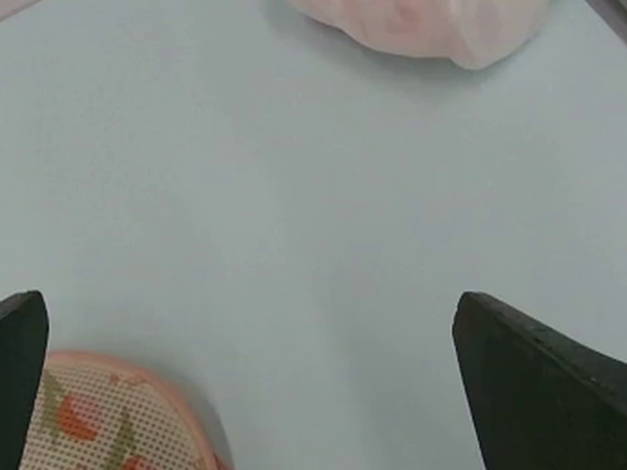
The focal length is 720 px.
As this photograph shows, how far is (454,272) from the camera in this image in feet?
1.36

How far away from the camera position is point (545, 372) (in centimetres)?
11.0

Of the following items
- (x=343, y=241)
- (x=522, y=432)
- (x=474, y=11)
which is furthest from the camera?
(x=343, y=241)

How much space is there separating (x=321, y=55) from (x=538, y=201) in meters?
0.18

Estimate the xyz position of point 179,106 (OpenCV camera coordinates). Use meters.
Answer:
(-0.099, -0.094, 0.516)

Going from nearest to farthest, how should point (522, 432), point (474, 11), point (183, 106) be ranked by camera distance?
1. point (522, 432)
2. point (474, 11)
3. point (183, 106)

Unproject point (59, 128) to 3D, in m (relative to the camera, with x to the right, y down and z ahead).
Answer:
(-0.195, -0.082, 0.531)

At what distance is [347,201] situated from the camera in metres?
0.45

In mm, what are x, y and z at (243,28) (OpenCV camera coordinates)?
(-55, -158, 539)

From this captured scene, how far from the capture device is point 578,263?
0.40m

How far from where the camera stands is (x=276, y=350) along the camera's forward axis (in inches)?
16.21

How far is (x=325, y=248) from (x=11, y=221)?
0.762ft

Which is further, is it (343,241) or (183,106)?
(183,106)

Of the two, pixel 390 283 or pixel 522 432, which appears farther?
pixel 390 283

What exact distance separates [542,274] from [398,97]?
15.1 cm

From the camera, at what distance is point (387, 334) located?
1.324 ft

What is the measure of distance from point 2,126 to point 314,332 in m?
0.31

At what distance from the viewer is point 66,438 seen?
0.35m

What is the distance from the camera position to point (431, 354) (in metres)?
0.39

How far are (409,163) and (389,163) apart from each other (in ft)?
0.04

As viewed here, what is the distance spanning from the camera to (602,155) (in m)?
0.43

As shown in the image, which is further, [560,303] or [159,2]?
[159,2]

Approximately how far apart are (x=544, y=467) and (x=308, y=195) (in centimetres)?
35.4
